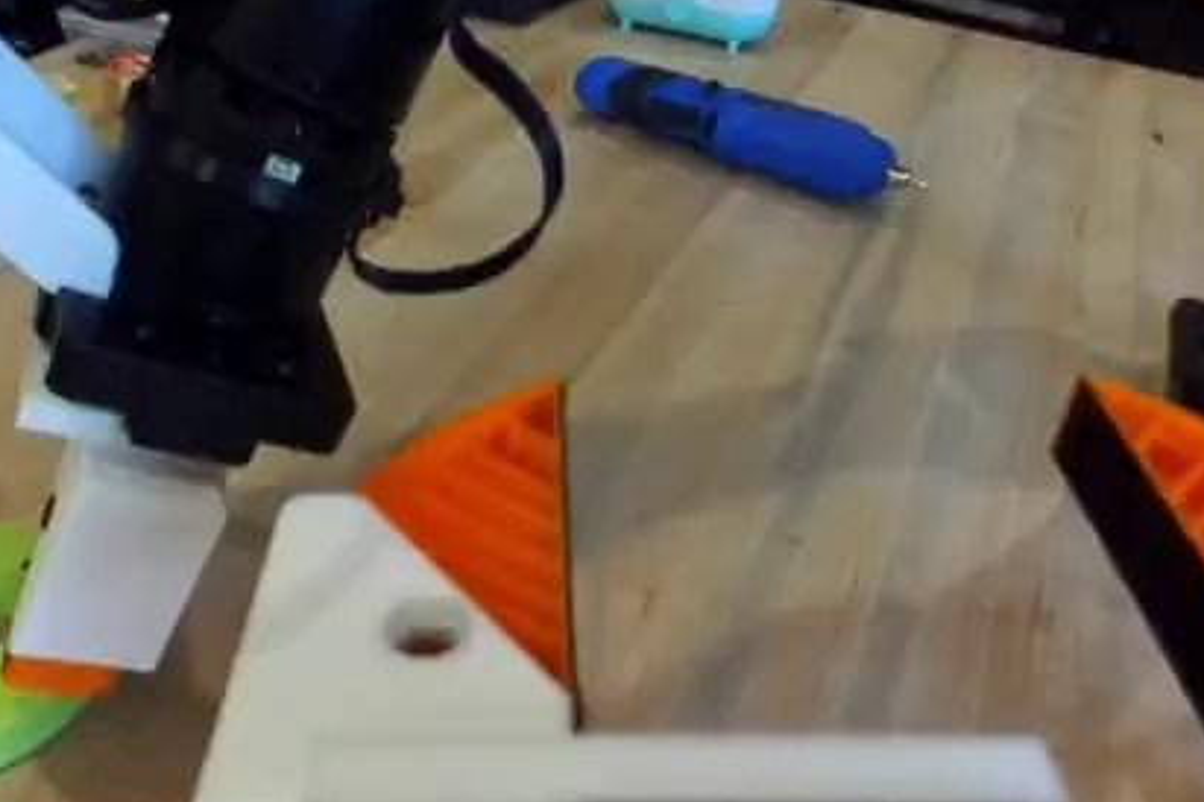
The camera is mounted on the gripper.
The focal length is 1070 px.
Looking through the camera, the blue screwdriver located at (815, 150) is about 0.604 m away.
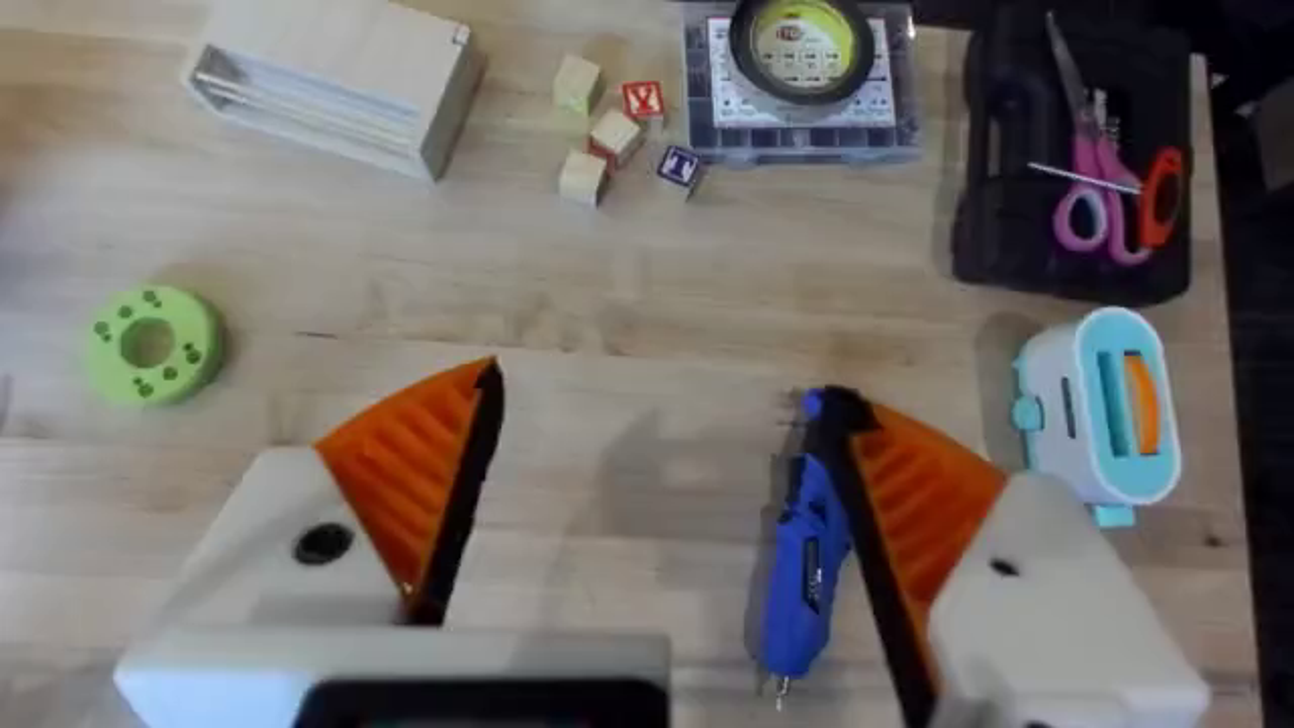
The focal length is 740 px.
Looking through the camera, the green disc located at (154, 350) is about 0.543 m away.
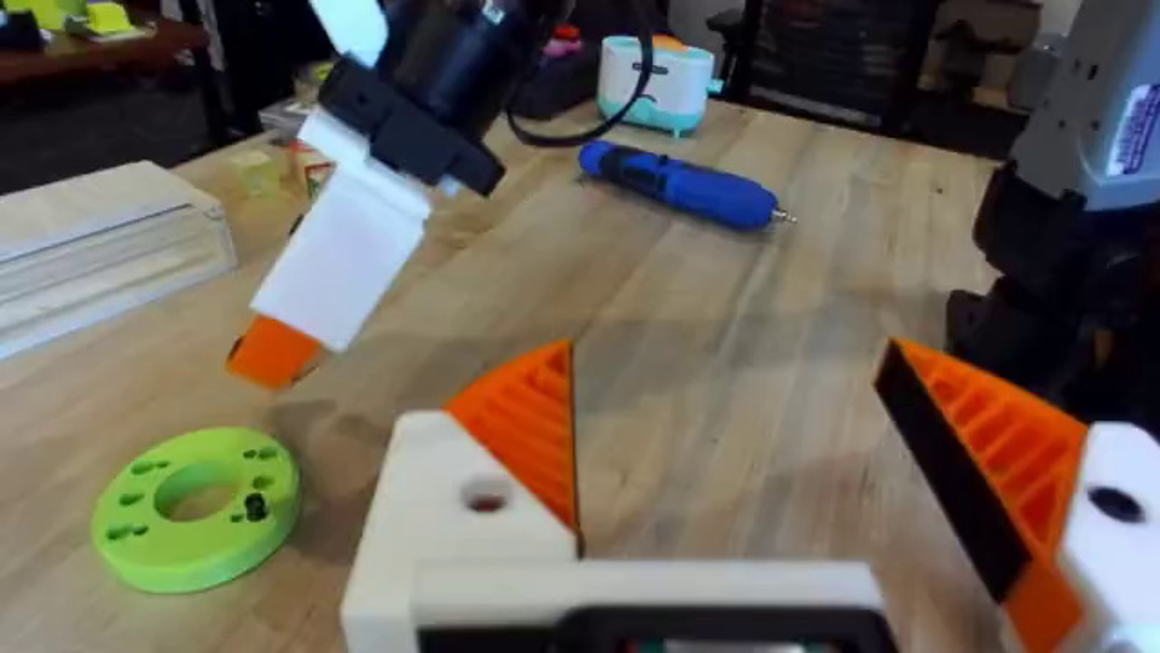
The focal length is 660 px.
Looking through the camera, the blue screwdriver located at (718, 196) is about 0.607 m away.
